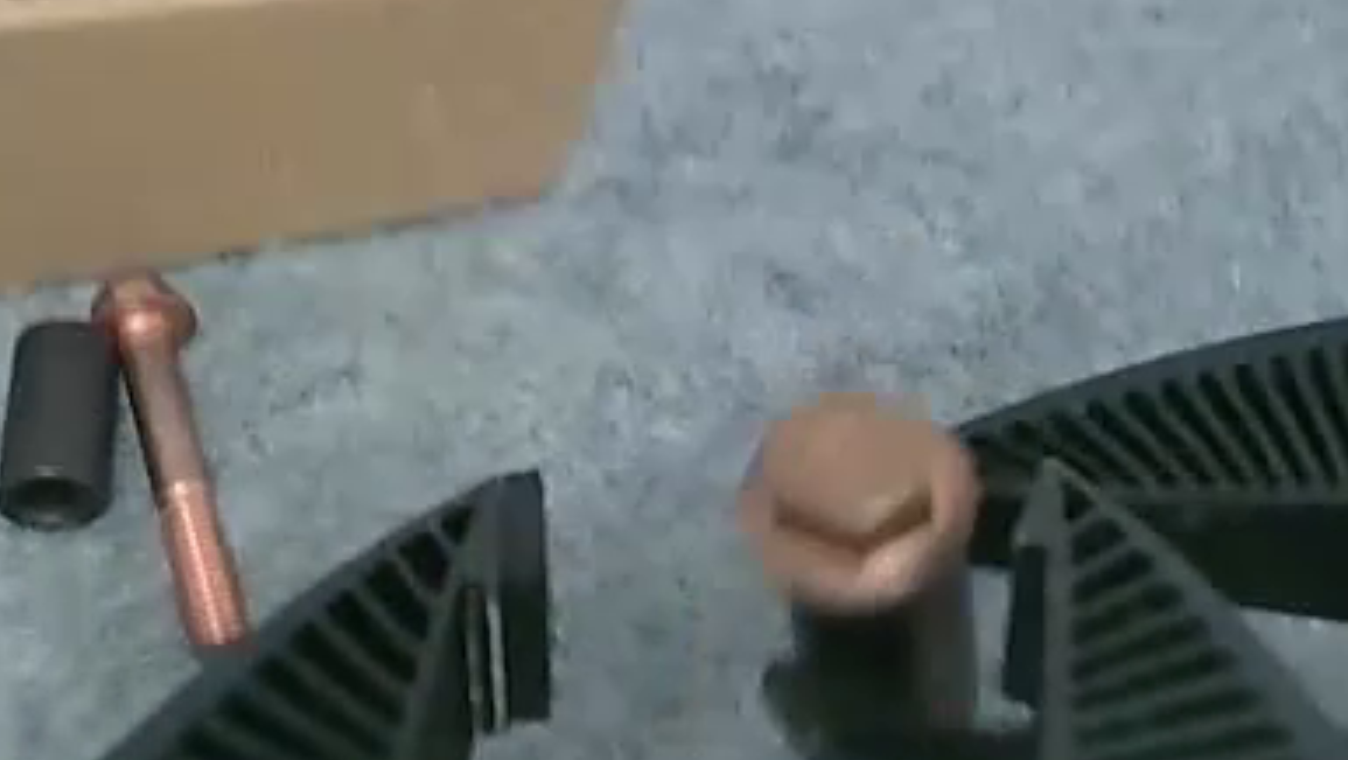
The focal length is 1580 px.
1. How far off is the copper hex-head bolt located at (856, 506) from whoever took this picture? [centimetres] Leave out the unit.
13.3
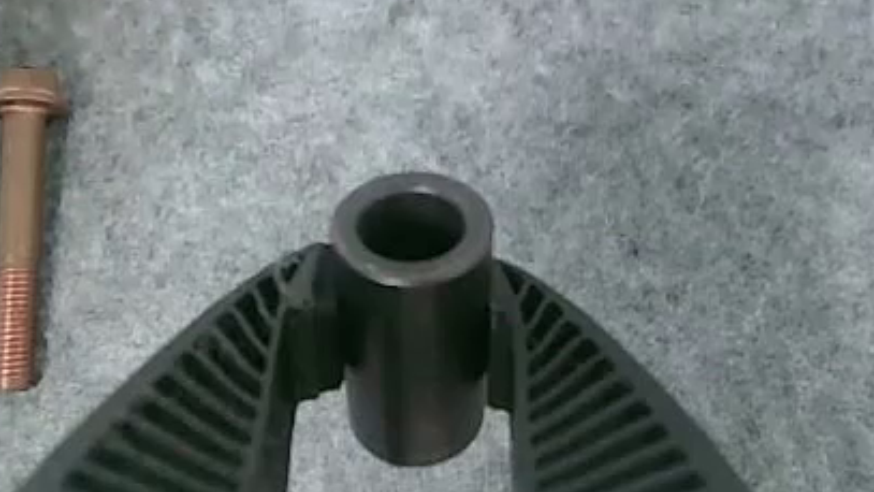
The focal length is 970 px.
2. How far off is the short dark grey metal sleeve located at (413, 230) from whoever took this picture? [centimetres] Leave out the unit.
12.5
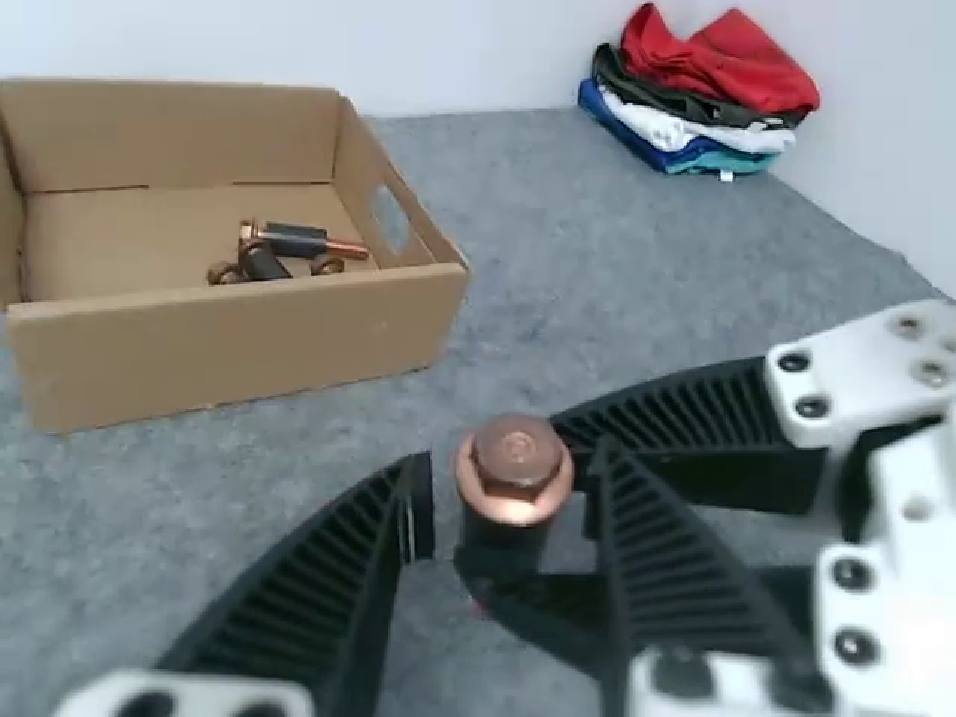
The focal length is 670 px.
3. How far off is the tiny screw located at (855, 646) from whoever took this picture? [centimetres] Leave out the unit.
9.2
